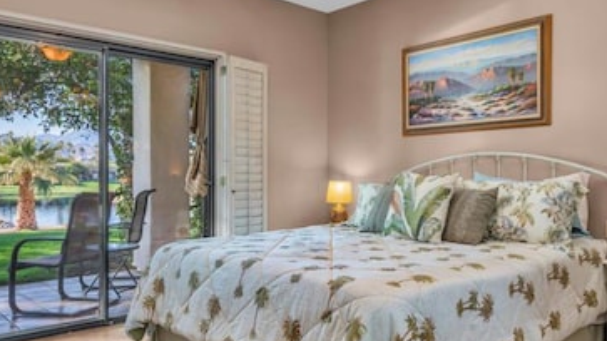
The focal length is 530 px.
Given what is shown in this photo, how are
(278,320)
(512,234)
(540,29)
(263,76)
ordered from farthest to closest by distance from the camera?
(263,76)
(540,29)
(512,234)
(278,320)

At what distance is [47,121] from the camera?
12.3ft

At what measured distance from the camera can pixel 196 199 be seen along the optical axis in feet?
14.7

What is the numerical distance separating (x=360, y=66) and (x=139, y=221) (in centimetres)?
234

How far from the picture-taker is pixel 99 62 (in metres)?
3.91

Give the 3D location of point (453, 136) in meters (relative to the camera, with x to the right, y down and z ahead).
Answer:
(1.17, -0.26, 4.05)

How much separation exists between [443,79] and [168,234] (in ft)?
8.35

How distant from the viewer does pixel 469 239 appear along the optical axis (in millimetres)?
2955

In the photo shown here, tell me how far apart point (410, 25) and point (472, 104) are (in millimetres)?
929

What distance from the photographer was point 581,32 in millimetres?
3323

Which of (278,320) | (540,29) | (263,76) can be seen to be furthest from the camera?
(263,76)

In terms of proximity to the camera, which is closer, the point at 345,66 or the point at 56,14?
the point at 56,14

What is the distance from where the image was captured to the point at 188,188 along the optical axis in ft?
14.6

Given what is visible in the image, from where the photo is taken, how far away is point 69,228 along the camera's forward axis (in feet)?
12.6

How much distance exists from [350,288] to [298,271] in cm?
34

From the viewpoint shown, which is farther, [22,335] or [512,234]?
[22,335]

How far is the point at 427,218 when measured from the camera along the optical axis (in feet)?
10.1

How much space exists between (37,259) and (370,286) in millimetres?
2810

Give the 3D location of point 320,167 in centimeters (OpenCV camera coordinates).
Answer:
(17, -2, 511)

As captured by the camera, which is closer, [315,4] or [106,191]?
[106,191]

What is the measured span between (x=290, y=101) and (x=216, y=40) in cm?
87

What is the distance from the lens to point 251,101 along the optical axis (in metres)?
4.53

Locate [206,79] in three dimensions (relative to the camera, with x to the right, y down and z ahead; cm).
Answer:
(-80, -76, 450)
